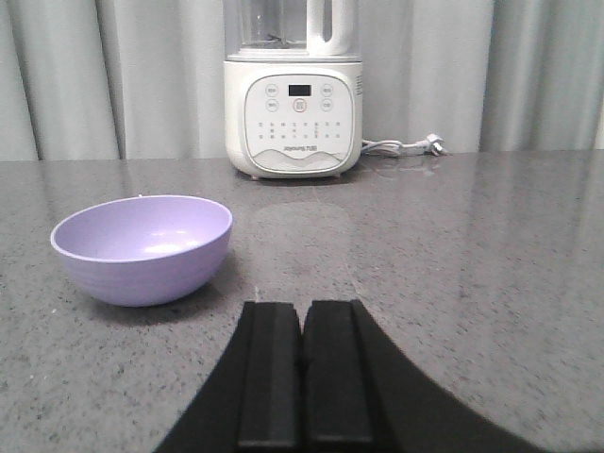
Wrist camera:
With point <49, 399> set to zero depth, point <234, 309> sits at ninety millimetres.
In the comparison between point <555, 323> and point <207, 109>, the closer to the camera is point <555, 323>.
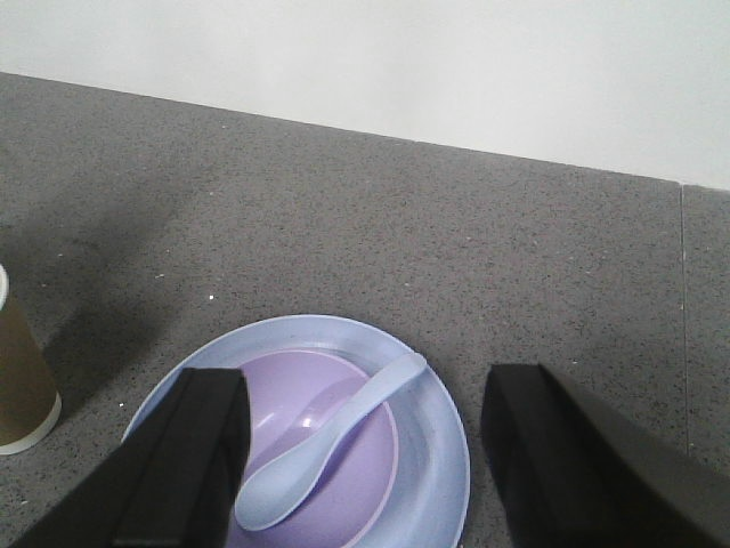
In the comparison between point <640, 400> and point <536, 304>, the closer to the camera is point <640, 400>.
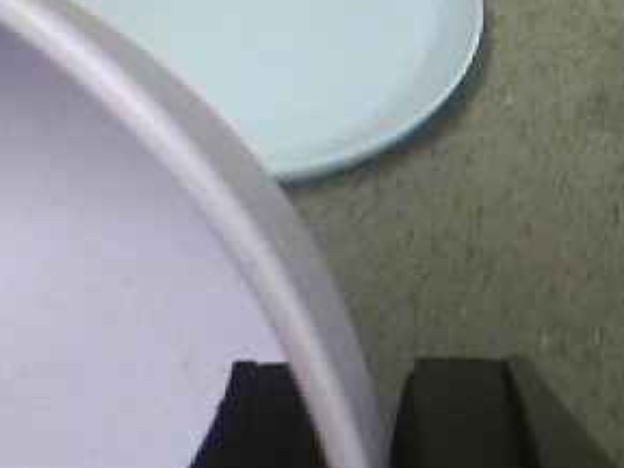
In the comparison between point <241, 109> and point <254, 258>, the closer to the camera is point <254, 258>.
